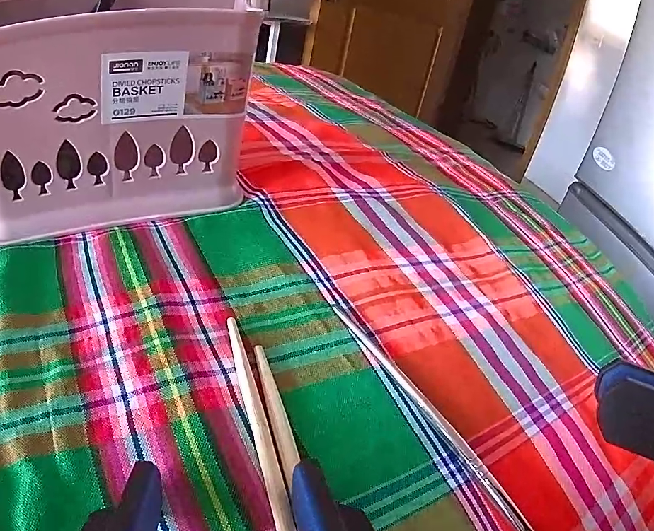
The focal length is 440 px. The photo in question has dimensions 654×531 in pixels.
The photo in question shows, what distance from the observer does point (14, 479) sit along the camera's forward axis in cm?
9.2

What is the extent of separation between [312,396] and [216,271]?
7.3cm

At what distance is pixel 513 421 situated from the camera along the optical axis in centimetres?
16.7

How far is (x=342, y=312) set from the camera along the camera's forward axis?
0.19 metres

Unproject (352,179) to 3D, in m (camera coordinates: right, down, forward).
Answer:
(0.018, -0.058, 0.293)

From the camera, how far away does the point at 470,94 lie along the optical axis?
3161 mm

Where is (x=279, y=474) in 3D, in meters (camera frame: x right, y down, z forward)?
(-0.013, 0.063, 0.120)

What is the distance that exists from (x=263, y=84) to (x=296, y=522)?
0.47 meters

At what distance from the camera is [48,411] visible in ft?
0.37

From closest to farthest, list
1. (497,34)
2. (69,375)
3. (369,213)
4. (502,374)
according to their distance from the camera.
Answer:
1. (69,375)
2. (502,374)
3. (369,213)
4. (497,34)

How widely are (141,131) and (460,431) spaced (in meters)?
0.19

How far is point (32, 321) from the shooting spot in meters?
0.14

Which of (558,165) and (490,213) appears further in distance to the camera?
(558,165)

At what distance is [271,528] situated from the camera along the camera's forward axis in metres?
0.11

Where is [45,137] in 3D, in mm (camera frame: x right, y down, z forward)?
(-120, -65, 161)

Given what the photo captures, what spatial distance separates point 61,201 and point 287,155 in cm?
15.9

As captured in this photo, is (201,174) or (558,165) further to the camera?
(558,165)

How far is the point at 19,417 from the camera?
10.8 cm

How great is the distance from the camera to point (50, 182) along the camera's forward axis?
17.5cm

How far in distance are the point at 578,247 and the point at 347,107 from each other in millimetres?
272

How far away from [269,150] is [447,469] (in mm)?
241

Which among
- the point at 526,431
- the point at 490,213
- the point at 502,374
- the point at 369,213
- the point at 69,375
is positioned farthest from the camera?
the point at 490,213

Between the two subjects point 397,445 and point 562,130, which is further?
point 562,130
